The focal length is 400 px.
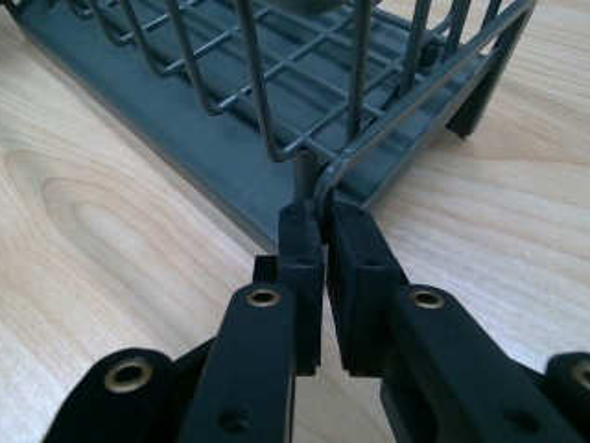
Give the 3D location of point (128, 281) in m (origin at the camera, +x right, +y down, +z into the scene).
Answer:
(-0.060, 0.021, 0.142)

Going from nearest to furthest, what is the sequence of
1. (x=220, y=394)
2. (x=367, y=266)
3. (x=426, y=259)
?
(x=220, y=394) < (x=367, y=266) < (x=426, y=259)

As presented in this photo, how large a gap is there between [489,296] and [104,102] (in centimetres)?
17.1

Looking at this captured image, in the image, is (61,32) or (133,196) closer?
(133,196)

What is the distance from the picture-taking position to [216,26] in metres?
0.17

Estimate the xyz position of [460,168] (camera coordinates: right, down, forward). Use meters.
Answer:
(0.064, -0.021, 0.157)

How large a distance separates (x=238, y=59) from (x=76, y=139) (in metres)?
0.08

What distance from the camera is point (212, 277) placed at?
14.0cm

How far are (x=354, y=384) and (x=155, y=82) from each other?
14.0cm

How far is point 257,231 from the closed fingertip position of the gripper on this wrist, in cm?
2.1

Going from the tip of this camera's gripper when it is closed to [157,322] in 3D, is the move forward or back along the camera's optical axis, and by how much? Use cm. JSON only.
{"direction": "forward", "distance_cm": 2.1}

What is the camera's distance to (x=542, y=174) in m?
0.15

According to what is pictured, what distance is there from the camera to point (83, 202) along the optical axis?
0.16 metres

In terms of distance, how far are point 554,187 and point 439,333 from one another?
0.392 feet

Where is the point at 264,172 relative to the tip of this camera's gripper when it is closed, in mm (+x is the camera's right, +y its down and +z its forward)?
(-17, -25, 19)

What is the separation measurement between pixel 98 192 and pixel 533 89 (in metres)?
0.19

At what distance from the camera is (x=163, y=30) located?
180mm

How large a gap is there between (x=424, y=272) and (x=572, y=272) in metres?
0.05

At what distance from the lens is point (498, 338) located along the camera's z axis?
12.3 cm

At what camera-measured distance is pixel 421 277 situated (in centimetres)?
13.5

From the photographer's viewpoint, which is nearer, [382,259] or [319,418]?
[382,259]

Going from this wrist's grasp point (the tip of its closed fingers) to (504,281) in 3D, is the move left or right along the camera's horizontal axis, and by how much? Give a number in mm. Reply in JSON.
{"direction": "right", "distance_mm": 62}

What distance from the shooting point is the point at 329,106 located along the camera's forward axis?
14.3 cm

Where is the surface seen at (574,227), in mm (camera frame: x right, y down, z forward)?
(98, 2, 141)

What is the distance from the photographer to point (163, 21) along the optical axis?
178 millimetres

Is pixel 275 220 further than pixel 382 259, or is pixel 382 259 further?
pixel 275 220

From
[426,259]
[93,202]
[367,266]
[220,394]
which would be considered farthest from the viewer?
[93,202]
